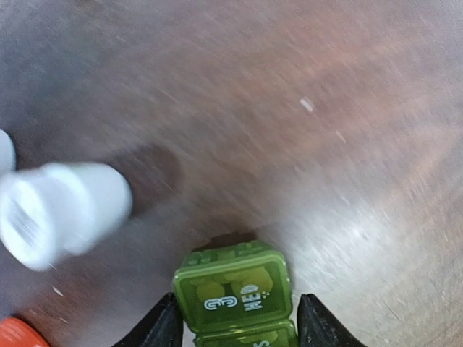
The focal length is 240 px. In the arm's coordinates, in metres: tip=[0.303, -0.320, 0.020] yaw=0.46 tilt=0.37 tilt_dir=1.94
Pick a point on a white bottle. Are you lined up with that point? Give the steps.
White bottle: pixel (60, 207)
Spot straight below the gripper: (240, 306)
Gap right in the picture ≈ -0.050 m
Gap up in the picture ≈ 0.047 m
Picture right, in the arm's axes = (cos(yaw), sin(yaw)) = (cos(0.46), sin(0.46)) = (0.896, 0.444)
Picture up, in the arm's axes = (-sin(yaw), cos(yaw)) = (-0.444, 0.896)
Move = gap right × picture right + gap up × picture up = -0.050 × (0.896, 0.444) + 0.047 × (-0.444, 0.896) = (-0.066, 0.020) m
New position = tip + move = (0.303, -0.320) + (-0.066, 0.020) = (0.237, -0.300) m
Length of the move = √((-0.066)² + 0.020²) = 0.069 m
Lined up (within 0.02 m)? 0.069 ≥ 0.02, so no
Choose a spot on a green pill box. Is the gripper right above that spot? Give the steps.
Green pill box: pixel (235, 287)
Spot straight below the gripper: (240, 306)
Gap right in the picture ≈ -0.003 m
Gap up in the picture ≈ 0.018 m
Picture right, in the arm's axes = (cos(yaw), sin(yaw)) = (cos(0.46), sin(0.46)) = (0.896, 0.444)
Picture up, in the arm's axes = (-sin(yaw), cos(yaw)) = (-0.444, 0.896)
Move = gap right × picture right + gap up × picture up = -0.003 × (0.896, 0.444) + 0.018 × (-0.444, 0.896) = (-0.011, 0.015) m
New position = tip + move = (0.303, -0.320) + (-0.011, 0.015) = (0.292, -0.305) m
Length of the move = √((-0.011)² + 0.015²) = 0.019 m
Lined up (within 0.02 m)? 0.019 < 0.02, so yes
